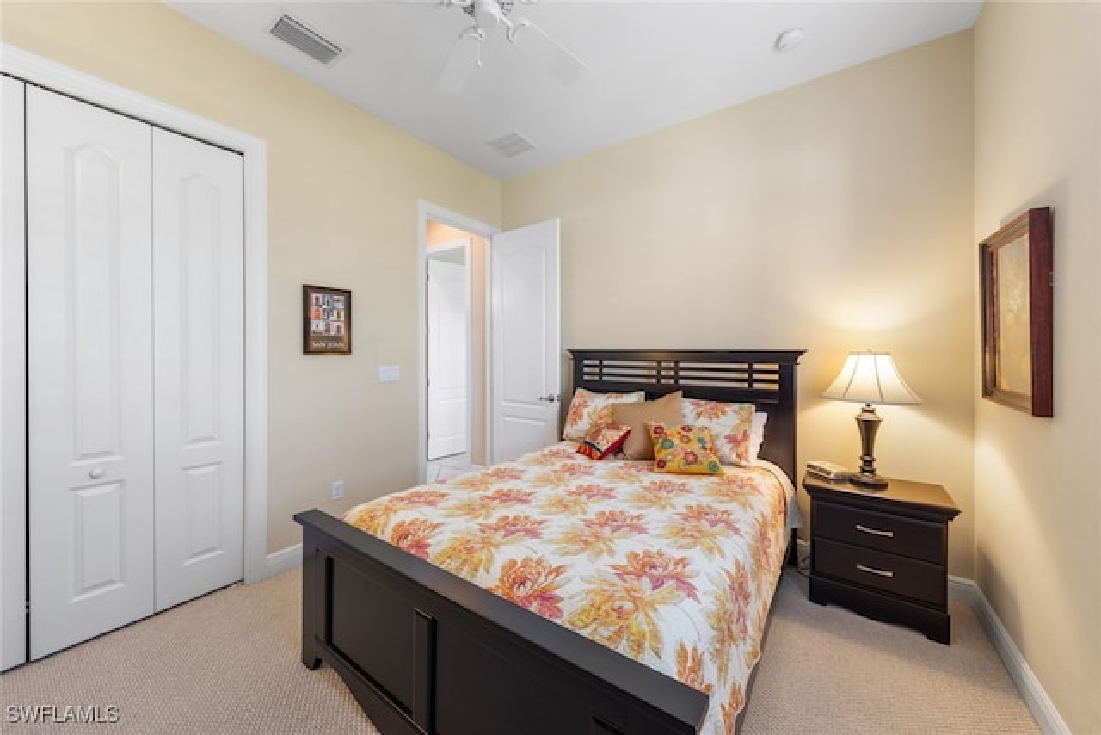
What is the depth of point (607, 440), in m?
2.706
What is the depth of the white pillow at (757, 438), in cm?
263.3
